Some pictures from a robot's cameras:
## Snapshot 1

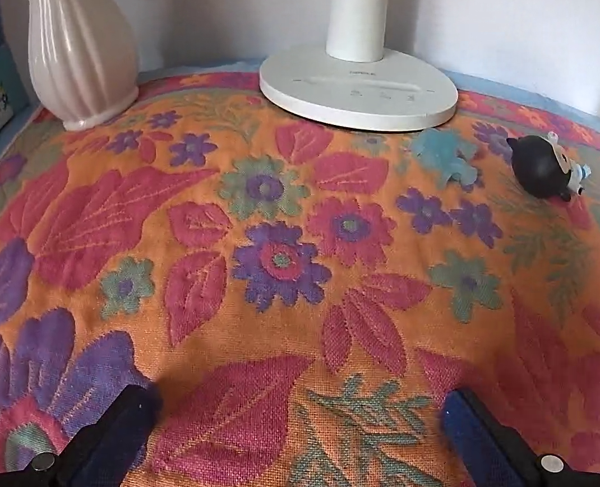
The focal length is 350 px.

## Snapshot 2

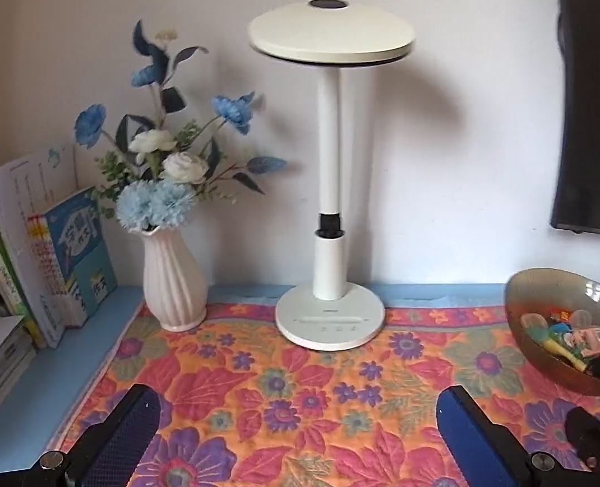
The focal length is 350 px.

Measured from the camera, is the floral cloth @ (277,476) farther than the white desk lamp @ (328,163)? No
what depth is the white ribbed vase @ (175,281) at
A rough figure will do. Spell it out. Forty-four centimetres
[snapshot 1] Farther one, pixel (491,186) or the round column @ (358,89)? The round column @ (358,89)
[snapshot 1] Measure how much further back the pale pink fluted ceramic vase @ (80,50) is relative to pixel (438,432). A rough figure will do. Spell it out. Nine centimetres
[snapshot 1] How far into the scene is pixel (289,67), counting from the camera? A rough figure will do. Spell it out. Twenty-five centimetres
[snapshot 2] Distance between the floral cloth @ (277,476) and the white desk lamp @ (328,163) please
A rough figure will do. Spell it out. Thirty-seven centimetres
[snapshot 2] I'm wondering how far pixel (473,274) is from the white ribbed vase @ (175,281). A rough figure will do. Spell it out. Fifty-one centimetres
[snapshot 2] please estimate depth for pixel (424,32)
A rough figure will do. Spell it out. Forty-three centimetres
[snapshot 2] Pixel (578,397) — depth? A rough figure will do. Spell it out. Thirty centimetres
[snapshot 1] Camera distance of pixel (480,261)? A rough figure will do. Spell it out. Fourteen centimetres
